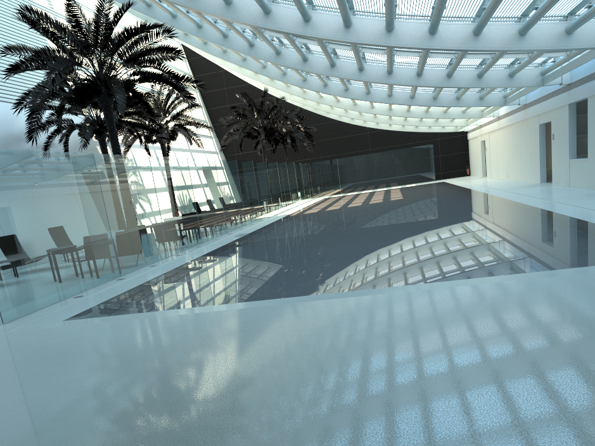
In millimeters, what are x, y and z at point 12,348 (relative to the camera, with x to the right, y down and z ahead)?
(-3547, 1531, 6650)

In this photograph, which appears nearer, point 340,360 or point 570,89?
point 340,360

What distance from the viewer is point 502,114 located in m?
29.8

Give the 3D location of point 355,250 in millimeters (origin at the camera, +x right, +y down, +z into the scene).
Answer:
(1194, 568, 11432)

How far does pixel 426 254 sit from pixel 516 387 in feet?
20.3

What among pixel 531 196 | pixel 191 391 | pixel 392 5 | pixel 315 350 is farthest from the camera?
pixel 531 196

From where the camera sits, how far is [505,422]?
3.02 m

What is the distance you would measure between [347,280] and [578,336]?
419 centimetres

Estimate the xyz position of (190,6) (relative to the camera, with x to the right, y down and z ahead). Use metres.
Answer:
(-2.55, -5.04, 14.28)

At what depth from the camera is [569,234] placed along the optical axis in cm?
969

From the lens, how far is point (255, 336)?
5.63m

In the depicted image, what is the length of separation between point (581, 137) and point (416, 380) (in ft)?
63.9

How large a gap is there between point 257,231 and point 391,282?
41.5ft

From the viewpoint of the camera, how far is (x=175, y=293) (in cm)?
927

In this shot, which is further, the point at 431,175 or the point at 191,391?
the point at 431,175

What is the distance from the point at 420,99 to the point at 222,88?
78.2 feet

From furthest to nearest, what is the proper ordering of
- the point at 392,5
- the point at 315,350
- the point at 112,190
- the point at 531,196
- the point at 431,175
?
the point at 431,175 → the point at 531,196 → the point at 112,190 → the point at 392,5 → the point at 315,350

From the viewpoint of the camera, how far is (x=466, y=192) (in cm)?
2465

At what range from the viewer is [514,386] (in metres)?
3.50

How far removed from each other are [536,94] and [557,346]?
21.0 meters

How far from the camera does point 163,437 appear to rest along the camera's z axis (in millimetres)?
3417

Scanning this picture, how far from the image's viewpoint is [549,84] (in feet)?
61.8

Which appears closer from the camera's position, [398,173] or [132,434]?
[132,434]
